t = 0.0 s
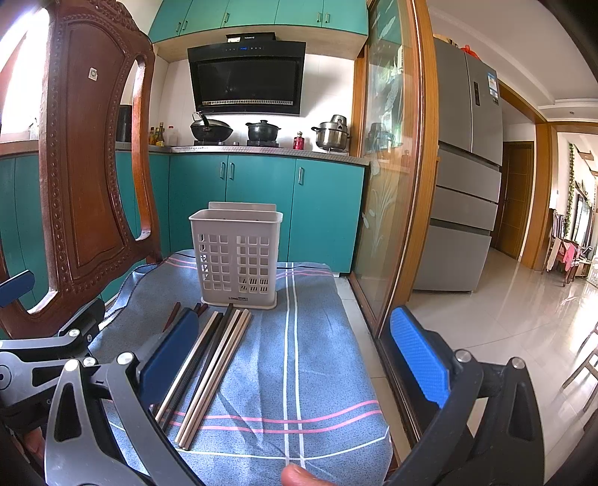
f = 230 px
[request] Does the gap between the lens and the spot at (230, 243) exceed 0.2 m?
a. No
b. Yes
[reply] b.
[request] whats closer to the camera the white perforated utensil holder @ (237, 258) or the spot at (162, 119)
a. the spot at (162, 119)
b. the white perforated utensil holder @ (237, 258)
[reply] b.
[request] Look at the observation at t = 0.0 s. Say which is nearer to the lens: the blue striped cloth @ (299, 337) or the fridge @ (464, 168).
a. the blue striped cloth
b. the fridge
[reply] a.
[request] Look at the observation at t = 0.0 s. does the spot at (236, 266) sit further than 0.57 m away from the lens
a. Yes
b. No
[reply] b.
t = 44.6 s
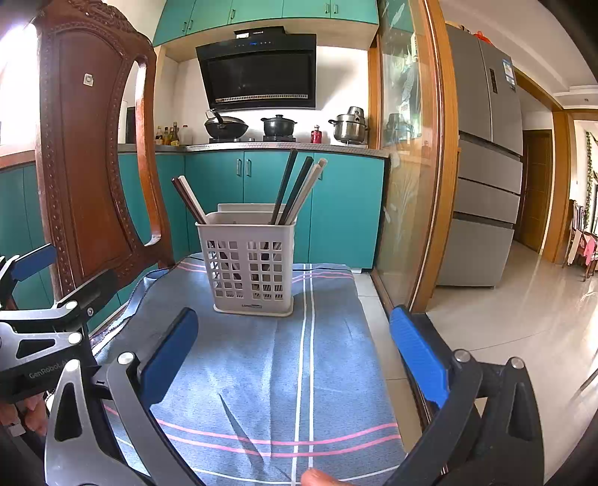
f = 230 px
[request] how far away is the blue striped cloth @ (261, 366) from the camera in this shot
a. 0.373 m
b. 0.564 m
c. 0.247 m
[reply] c.
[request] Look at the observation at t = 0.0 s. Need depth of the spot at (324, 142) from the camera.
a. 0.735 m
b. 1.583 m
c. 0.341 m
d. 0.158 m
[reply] b.
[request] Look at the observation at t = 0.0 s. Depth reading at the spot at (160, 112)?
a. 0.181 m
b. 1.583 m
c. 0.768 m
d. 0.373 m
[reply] b.
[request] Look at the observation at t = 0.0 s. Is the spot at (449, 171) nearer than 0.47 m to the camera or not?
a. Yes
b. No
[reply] b.
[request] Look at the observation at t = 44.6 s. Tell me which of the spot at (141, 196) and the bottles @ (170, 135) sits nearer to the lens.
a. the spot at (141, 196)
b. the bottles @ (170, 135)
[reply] a.
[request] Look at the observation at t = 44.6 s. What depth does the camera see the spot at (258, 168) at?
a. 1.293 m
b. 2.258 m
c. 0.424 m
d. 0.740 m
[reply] a.
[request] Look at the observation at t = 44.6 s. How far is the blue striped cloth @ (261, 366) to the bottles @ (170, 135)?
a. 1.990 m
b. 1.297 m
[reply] a.
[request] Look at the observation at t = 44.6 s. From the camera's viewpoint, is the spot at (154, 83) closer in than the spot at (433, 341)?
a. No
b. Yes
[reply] a.
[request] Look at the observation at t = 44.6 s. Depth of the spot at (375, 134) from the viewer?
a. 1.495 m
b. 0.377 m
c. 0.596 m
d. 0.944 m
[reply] a.
